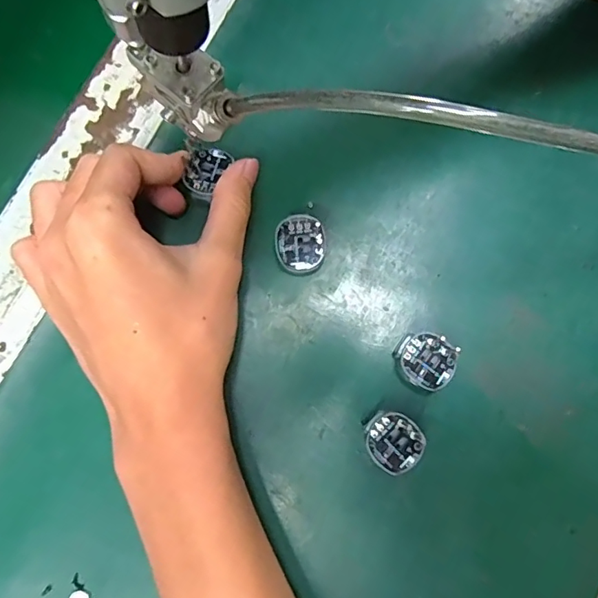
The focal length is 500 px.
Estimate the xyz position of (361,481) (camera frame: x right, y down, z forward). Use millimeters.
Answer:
(30, 86, 240)

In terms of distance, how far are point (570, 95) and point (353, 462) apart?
9.14 inches

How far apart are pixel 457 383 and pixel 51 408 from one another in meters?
0.199

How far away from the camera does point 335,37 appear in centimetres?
27.5

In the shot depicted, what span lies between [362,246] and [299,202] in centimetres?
4.0

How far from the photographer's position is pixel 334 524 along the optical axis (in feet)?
0.781

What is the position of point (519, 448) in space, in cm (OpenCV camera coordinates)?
(10.6, 7.2, 24.0)

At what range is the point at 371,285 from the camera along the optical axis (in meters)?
0.254

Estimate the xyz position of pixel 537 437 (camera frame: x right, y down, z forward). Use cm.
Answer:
(11.5, 6.6, 24.0)

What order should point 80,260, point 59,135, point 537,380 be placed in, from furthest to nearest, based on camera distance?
point 59,135 > point 537,380 > point 80,260

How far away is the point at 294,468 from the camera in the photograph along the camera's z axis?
0.793 ft

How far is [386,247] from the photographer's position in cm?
25.8

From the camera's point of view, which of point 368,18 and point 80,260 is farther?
point 368,18

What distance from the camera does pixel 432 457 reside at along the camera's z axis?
0.792 ft

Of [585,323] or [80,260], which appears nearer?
[80,260]

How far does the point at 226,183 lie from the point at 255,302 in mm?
59

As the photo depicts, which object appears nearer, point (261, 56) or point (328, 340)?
point (328, 340)

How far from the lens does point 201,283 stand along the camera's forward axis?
0.215 meters

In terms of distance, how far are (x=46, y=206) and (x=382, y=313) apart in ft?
0.547

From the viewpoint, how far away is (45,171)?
0.878ft

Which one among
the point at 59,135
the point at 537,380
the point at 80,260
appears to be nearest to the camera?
the point at 80,260

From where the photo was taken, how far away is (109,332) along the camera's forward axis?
20.3 centimetres

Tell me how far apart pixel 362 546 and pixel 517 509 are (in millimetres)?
75
